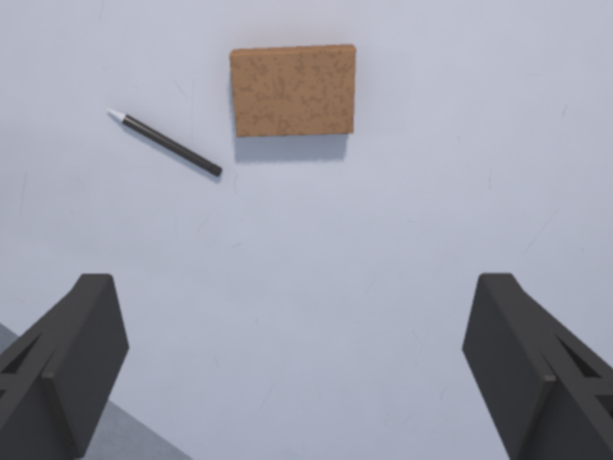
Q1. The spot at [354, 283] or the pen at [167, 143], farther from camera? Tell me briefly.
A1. Looks like the spot at [354, 283].

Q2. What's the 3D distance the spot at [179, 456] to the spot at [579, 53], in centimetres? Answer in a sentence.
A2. The distance is about 206.1 centimeters.

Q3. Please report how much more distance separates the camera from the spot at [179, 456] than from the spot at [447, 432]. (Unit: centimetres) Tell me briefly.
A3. About 147.0 centimeters.

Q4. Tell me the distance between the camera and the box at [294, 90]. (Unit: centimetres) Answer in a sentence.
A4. I'd estimate 28.7 centimeters.

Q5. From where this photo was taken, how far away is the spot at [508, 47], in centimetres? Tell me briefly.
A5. 29.8 centimeters from the camera.

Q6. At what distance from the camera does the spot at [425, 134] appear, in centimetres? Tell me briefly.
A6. Roughly 32.4 centimeters.

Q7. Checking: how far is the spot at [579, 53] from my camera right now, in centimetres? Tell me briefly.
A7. 30.0 centimeters from the camera.

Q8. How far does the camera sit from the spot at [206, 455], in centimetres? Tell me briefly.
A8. Depth: 48.4 centimeters.

